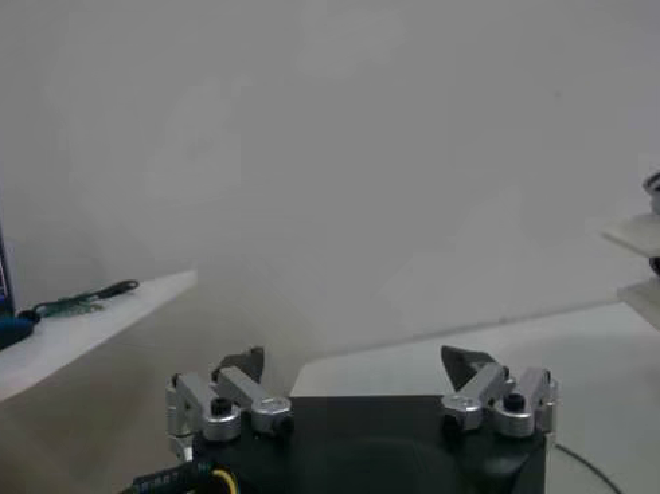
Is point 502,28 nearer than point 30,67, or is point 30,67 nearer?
point 502,28

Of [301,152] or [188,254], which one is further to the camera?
[188,254]

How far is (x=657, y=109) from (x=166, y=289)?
0.72m

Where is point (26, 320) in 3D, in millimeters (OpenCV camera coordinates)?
(-341, 82, 491)

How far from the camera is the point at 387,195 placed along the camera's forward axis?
68.6 centimetres

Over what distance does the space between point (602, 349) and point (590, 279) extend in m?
0.15

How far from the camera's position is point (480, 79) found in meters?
0.64

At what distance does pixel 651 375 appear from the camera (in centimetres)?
47.2

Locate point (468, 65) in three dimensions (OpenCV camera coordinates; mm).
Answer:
(199, -262, 635)

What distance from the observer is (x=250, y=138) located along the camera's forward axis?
70.0 centimetres

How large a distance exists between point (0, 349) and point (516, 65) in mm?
723

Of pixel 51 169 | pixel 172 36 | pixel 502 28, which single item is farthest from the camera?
pixel 51 169

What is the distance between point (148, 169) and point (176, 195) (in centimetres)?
6.3

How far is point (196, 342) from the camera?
2.570 feet

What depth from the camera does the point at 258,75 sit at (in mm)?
680

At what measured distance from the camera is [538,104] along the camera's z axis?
632 millimetres

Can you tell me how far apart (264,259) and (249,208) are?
0.09 meters

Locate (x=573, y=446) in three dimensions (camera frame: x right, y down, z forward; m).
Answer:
(0.225, 0.185, 0.403)

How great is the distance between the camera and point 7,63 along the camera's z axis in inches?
28.95

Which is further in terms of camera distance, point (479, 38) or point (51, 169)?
point (51, 169)

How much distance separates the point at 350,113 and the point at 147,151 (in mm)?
340

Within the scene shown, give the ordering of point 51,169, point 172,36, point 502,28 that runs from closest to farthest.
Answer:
point 502,28
point 172,36
point 51,169

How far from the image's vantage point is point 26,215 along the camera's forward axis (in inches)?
30.96
